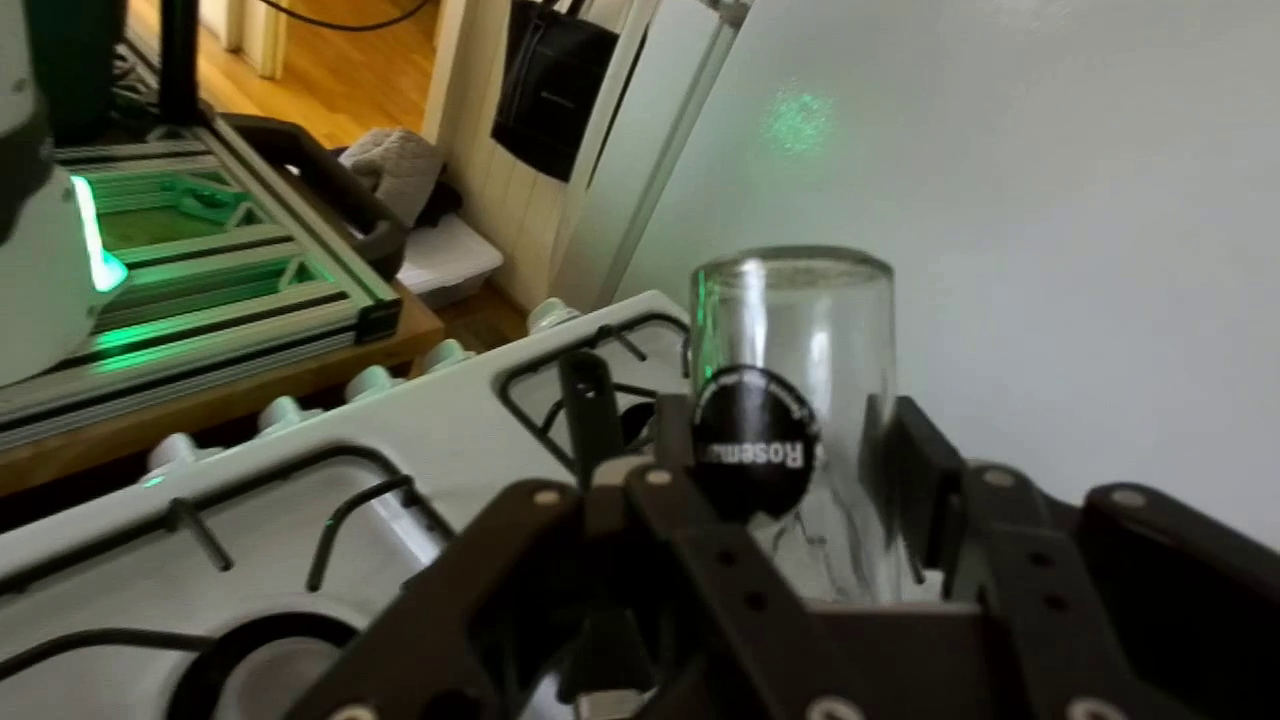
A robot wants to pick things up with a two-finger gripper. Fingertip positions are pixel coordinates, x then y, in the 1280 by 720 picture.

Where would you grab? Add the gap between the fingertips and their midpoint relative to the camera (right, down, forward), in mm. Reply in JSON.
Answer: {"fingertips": [[156, 583], [236, 540]], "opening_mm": 39, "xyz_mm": [-224, 99, 367]}

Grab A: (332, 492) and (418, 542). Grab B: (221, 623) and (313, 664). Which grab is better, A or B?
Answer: A

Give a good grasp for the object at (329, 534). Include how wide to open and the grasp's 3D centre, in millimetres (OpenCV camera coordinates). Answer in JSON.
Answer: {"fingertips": [[313, 532], [359, 556]], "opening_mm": 28, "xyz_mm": [-169, 99, 402]}

